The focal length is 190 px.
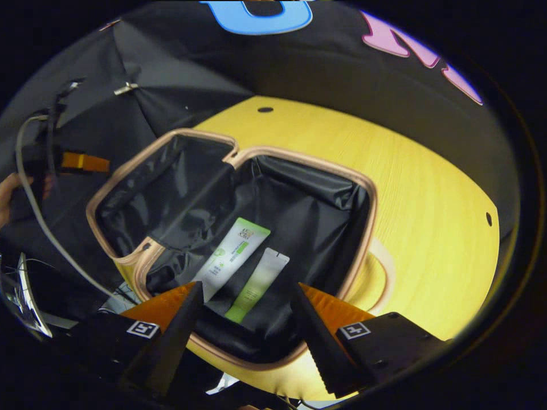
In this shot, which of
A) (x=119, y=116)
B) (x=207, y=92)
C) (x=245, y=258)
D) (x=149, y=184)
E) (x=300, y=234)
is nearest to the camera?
(x=245, y=258)

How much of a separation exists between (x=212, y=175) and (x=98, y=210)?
0.844 ft

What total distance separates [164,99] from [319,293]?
0.762 m

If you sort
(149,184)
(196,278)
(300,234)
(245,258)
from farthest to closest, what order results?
1. (149,184)
2. (300,234)
3. (245,258)
4. (196,278)

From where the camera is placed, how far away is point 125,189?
11.17 inches

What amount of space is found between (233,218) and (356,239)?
0.187m

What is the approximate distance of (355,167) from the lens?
0.362 metres

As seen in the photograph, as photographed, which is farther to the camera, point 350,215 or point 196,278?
point 350,215

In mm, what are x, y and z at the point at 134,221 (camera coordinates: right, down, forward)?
(-235, 32, 241)

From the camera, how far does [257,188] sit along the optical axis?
333 millimetres

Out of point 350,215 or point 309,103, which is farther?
point 309,103

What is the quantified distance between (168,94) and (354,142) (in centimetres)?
65.2

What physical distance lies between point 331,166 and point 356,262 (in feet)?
0.529

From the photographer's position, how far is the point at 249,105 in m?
0.619

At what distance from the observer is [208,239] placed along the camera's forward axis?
0.252 metres

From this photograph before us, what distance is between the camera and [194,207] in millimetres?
233

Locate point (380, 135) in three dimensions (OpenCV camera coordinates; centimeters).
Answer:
(33.2, -23.3, 44.1)

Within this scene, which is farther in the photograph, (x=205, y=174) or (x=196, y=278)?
(x=205, y=174)

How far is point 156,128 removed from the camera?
1.779 feet

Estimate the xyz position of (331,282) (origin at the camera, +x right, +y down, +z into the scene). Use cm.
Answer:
(6.9, 9.6, 17.9)

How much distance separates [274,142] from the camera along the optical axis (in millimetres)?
442

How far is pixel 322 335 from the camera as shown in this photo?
6.6 centimetres

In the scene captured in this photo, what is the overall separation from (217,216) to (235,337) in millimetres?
201
